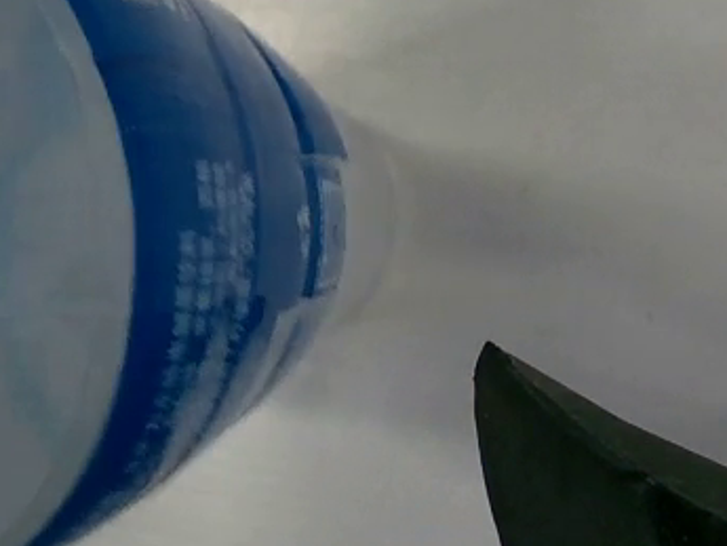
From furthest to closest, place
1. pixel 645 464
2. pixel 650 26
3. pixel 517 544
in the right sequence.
pixel 650 26
pixel 517 544
pixel 645 464

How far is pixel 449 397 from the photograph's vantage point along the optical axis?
21.9 centimetres

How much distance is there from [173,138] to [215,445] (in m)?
0.174

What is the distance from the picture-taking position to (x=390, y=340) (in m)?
0.219

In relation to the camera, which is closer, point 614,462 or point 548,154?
point 614,462

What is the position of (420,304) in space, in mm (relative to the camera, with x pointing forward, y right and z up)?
(217, 14, -8)

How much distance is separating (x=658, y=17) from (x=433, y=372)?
0.100 metres

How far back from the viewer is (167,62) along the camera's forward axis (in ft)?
0.233

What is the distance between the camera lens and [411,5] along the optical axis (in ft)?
0.684

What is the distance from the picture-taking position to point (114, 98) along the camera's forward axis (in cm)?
6.2

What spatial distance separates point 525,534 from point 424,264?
0.100m

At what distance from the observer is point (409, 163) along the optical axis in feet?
0.700

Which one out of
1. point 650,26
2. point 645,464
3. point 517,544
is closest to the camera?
point 645,464

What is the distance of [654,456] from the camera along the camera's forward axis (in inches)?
3.92

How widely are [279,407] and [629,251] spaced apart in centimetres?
9.8

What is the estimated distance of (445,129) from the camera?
211mm

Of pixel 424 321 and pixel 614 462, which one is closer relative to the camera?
pixel 614 462

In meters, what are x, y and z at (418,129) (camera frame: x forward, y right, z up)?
(0.212, 0.013, 0.036)

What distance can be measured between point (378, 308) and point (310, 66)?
65 millimetres

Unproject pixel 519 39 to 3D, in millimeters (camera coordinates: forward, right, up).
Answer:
(206, 37, 57)

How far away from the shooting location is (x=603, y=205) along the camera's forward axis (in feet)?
0.681

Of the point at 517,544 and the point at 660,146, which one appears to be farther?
the point at 660,146
